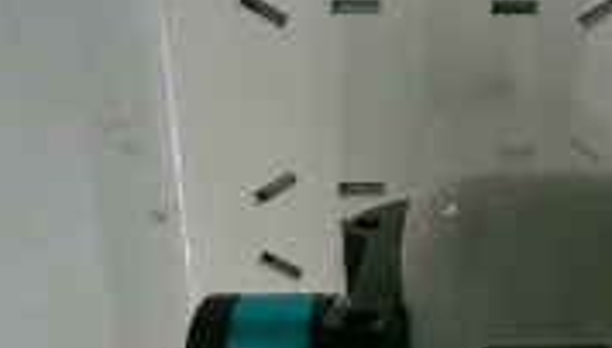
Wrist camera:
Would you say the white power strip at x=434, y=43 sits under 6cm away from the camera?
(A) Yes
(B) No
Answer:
B
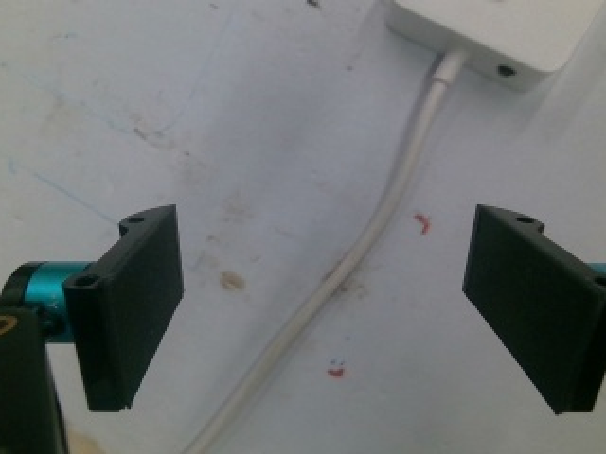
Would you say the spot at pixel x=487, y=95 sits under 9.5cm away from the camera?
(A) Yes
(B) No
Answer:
B
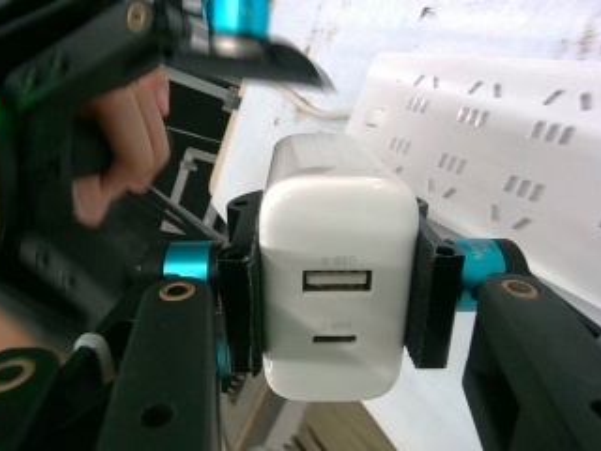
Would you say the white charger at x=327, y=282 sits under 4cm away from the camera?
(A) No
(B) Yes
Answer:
A
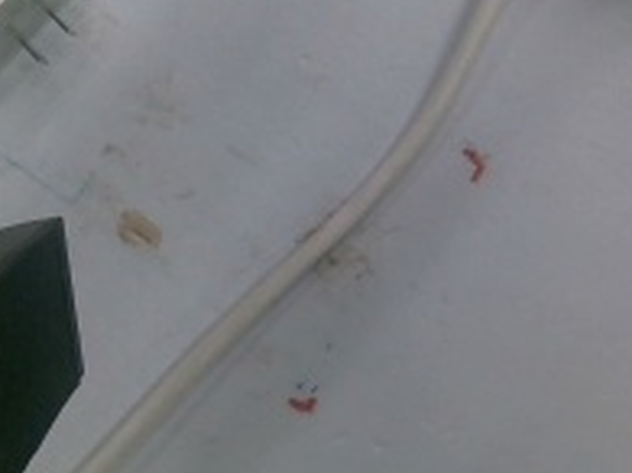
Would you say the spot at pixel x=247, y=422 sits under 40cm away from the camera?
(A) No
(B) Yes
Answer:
B
